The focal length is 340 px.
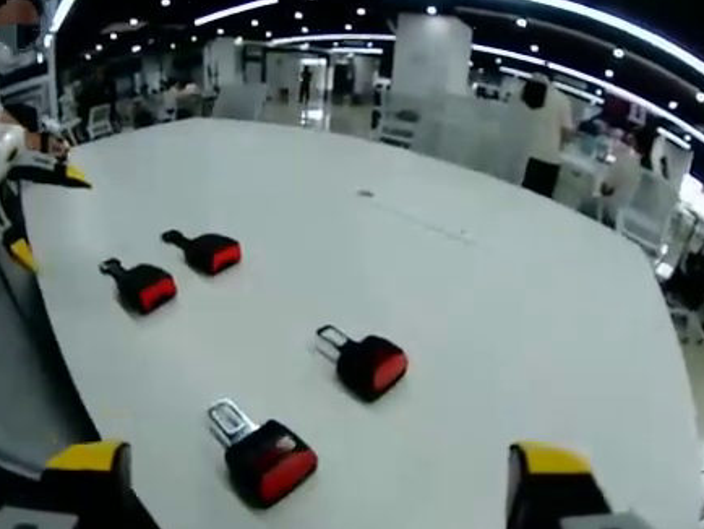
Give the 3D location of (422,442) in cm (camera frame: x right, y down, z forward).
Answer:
(6.3, 14.5, 25.4)

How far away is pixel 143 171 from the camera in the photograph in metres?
1.092

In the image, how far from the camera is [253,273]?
47.2 cm

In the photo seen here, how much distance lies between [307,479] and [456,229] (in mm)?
636

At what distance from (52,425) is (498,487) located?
0.392 metres

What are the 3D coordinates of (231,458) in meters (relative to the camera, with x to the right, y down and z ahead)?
(-0.078, 0.130, 0.192)

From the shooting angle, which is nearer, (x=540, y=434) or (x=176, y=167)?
(x=540, y=434)

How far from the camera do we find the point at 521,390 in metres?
0.317

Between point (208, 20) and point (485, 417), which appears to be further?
point (208, 20)

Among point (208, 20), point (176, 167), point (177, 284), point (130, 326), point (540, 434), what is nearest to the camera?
point (540, 434)

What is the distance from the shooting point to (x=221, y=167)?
44.52 inches

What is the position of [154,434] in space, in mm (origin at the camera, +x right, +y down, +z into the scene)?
(-157, 136, 219)

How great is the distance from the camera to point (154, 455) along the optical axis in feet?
0.663

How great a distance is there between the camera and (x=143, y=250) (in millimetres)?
511

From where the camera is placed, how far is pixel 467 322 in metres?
0.420

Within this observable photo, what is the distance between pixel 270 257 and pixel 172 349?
242 millimetres

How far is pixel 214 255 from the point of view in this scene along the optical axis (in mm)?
454

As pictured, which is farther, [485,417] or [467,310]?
[467,310]

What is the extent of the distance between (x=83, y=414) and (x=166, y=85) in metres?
6.880

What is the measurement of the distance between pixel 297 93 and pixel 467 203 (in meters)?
5.720

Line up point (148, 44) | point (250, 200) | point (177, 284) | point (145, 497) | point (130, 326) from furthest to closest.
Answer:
point (148, 44) → point (250, 200) → point (177, 284) → point (130, 326) → point (145, 497)

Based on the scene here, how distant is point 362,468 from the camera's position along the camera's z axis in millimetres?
226

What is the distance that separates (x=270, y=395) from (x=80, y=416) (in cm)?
18.5
